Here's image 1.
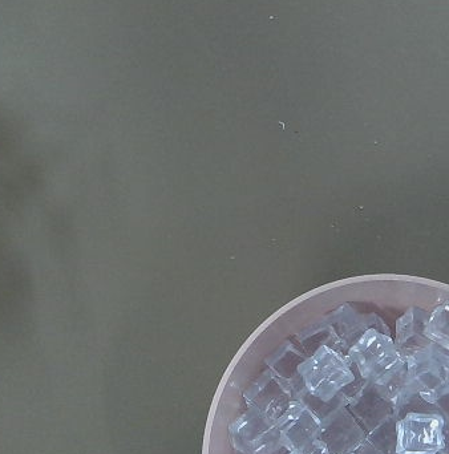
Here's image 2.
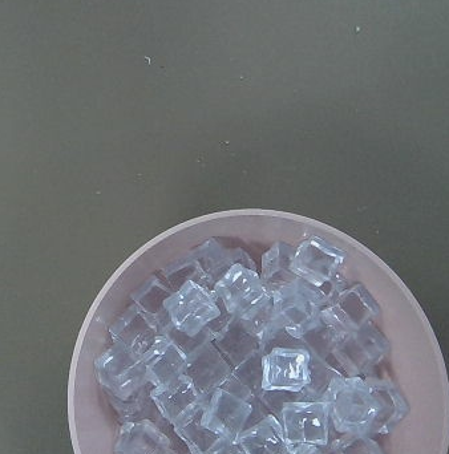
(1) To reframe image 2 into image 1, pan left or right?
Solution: left
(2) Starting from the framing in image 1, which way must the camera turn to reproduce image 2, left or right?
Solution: right
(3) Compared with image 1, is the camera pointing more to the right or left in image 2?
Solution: right
